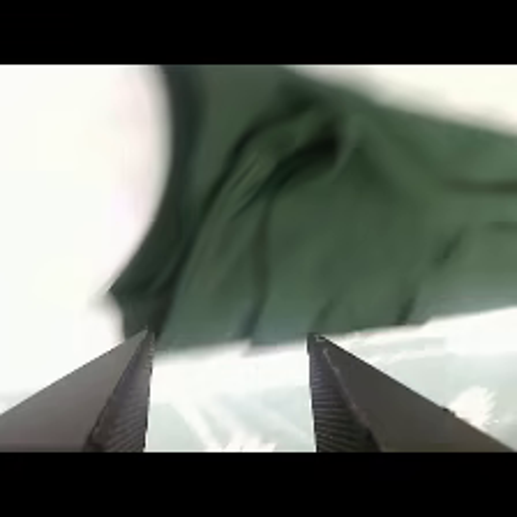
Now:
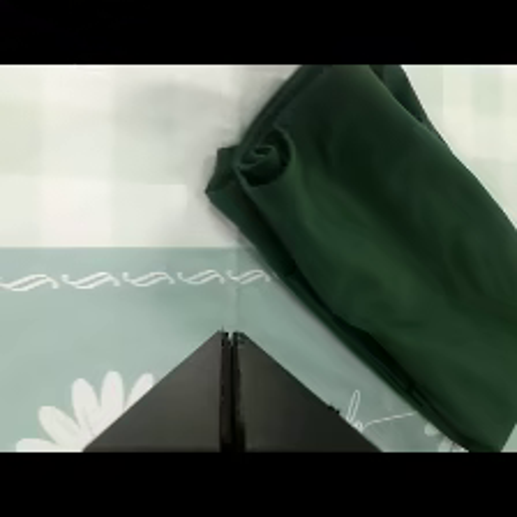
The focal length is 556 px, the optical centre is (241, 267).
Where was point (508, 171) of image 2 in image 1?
out of view
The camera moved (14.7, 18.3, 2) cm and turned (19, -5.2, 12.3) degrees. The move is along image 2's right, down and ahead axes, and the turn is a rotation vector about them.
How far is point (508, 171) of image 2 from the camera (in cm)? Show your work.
In image 1: out of view, so can't triangulate
Depth by eye ≈ 49.1 cm
